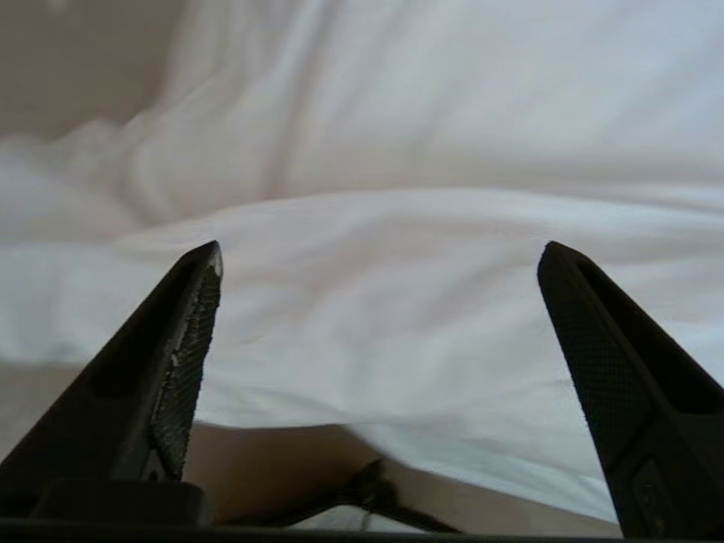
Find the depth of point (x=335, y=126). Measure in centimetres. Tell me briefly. Point (x=335, y=126) lies at roughly 26.7 centimetres from the camera.
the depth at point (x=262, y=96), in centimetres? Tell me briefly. The z-distance from the camera to point (x=262, y=96) is 27.1 centimetres.
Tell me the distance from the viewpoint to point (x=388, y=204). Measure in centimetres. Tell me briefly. Point (x=388, y=204) lies at roughly 28.4 centimetres from the camera.
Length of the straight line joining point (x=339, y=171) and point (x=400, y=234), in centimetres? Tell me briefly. Taking depth into account, point (x=339, y=171) and point (x=400, y=234) are 5.0 centimetres apart.
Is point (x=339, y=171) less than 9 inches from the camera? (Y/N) N
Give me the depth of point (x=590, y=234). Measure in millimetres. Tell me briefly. The distance between the lens and point (x=590, y=234) is 277 millimetres.
